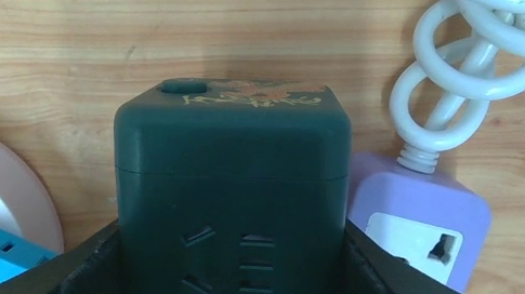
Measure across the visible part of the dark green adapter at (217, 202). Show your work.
True size ≈ 5.3 cm
Edges: (118, 200), (345, 206)
Size in the image = √((345 - 118)² + (206 - 200)²) = 227 px
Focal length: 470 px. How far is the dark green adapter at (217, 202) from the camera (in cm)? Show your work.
Depth = focal length · true size / size in the image = 470 · 5.3 / 227 = 11.0 cm
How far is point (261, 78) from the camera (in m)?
0.178
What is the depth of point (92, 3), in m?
0.171
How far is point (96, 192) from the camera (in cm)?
18.7
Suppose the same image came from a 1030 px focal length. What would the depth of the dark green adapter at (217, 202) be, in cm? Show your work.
Depth = focal length · true size / size in the image = 1030 · 5.3 / 227 = 24.0 cm
